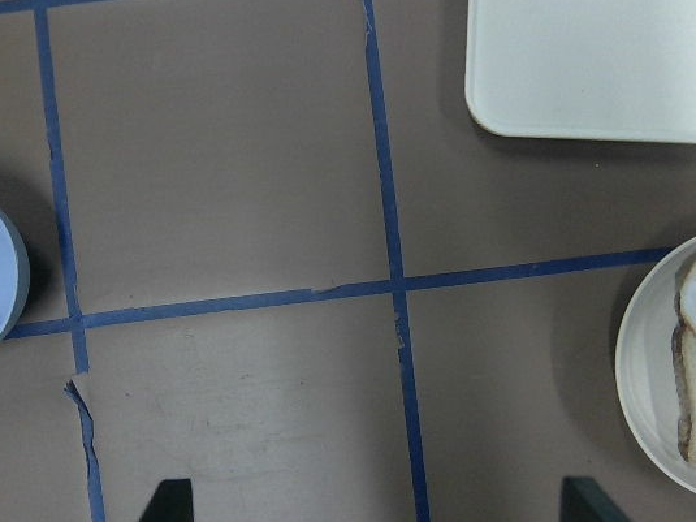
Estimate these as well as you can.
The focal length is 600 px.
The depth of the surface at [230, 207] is 445 mm.
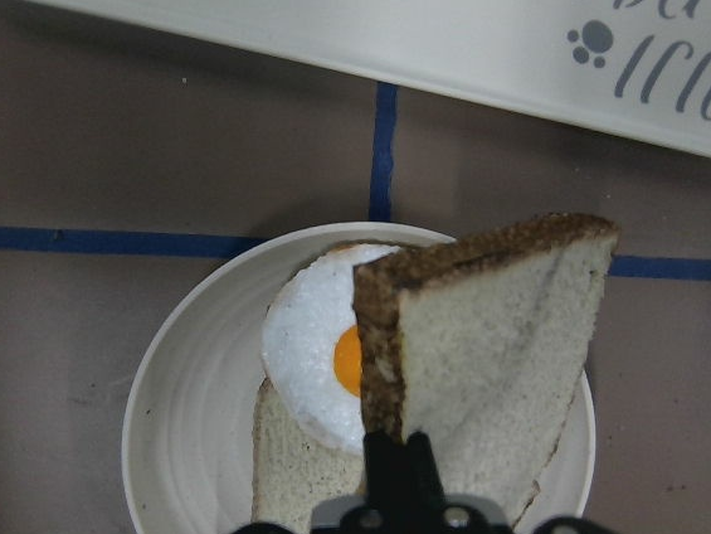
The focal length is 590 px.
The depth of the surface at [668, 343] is 275 mm.
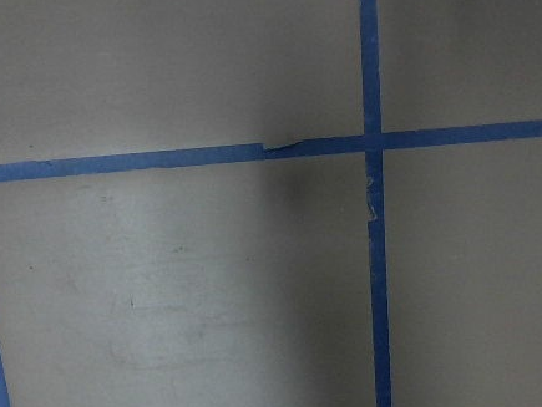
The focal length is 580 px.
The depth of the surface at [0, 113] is 331 mm.
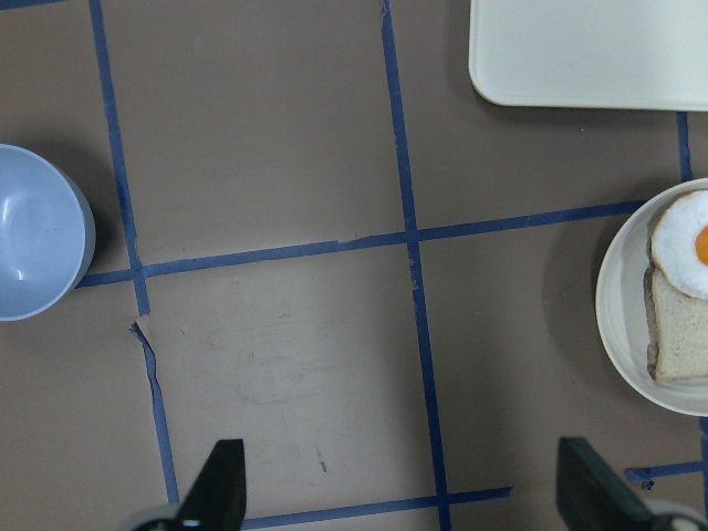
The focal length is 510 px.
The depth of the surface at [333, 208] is 442 mm.
